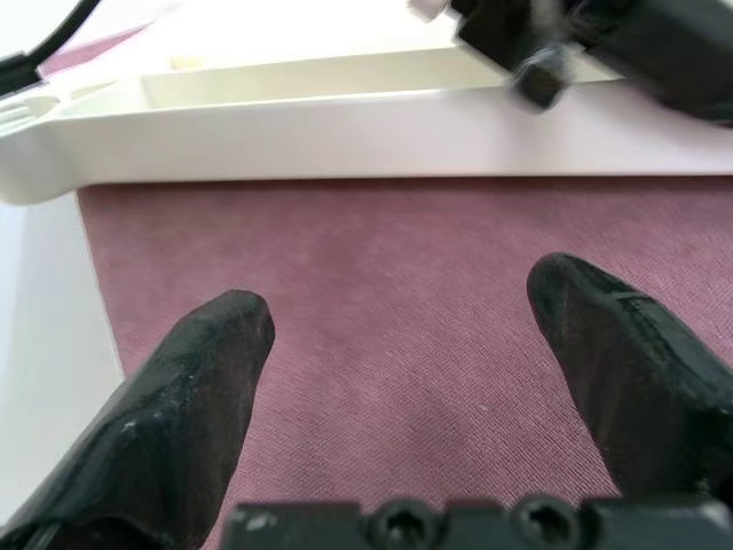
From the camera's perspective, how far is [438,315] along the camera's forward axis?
0.180 m

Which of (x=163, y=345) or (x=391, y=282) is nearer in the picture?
(x=163, y=345)

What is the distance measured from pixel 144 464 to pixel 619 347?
69 millimetres

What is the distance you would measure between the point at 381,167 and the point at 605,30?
0.087m

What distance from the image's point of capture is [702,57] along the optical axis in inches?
5.10

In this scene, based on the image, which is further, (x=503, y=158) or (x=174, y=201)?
(x=174, y=201)

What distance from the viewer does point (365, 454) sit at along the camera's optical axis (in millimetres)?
143

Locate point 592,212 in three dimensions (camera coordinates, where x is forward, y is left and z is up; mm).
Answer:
(192, -93, 23)

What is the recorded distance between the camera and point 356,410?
0.154 m

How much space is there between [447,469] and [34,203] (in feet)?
0.713

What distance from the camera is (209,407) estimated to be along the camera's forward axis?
0.069 metres

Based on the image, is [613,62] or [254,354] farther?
[613,62]

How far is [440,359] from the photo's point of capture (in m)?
0.166

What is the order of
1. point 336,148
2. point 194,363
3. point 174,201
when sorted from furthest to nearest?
point 174,201 → point 336,148 → point 194,363

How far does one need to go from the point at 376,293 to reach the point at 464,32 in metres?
0.100

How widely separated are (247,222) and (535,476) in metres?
0.169

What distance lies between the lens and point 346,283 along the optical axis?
0.647 feet

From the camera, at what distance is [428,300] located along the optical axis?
0.185 m

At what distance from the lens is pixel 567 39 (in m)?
0.132

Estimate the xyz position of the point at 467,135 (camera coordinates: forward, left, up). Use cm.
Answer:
(16.5, -3.5, 4.8)

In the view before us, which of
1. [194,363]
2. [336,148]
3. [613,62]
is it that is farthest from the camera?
[336,148]

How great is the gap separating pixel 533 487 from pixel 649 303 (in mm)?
79

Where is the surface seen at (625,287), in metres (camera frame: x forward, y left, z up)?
(0.079, -0.044, -0.003)
